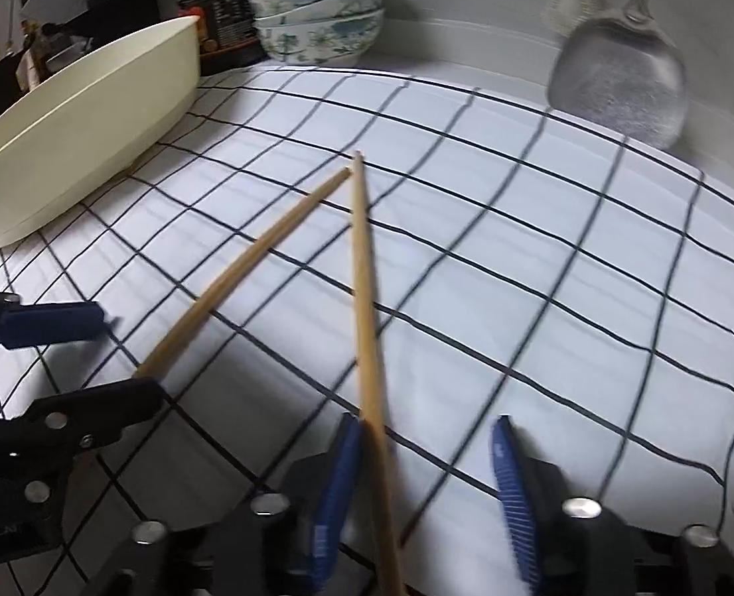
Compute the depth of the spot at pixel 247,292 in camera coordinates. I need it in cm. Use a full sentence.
In camera coordinates, the spot at pixel 247,292 has a depth of 16.7 cm.
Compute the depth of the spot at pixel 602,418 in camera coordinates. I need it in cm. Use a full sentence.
In camera coordinates, the spot at pixel 602,418 has a depth of 11.4 cm.
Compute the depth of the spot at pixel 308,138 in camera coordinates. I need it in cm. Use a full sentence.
In camera coordinates, the spot at pixel 308,138 has a depth of 24.3 cm.
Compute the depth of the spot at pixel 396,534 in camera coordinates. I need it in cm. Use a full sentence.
In camera coordinates, the spot at pixel 396,534 has a depth of 10.3 cm.
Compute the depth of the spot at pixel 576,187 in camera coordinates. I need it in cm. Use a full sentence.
In camera coordinates, the spot at pixel 576,187 has a depth of 18.3 cm.
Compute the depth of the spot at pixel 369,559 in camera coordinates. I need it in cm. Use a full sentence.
In camera coordinates, the spot at pixel 369,559 has a depth of 9.9 cm.
